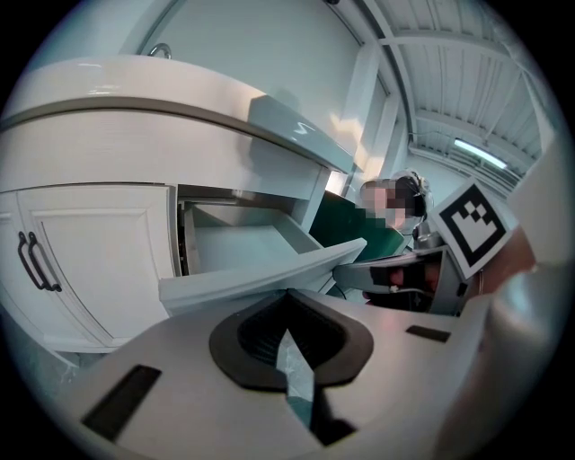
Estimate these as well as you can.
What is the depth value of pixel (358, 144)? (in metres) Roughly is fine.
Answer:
Roughly 1.13 metres.
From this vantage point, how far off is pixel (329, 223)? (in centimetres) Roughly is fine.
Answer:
50 centimetres or so.
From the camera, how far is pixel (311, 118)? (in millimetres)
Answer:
About 858 millimetres.
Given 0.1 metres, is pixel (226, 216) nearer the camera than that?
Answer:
no
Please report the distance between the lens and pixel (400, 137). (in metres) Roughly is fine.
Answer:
1.84 metres or so.
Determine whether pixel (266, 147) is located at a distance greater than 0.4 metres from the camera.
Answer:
no
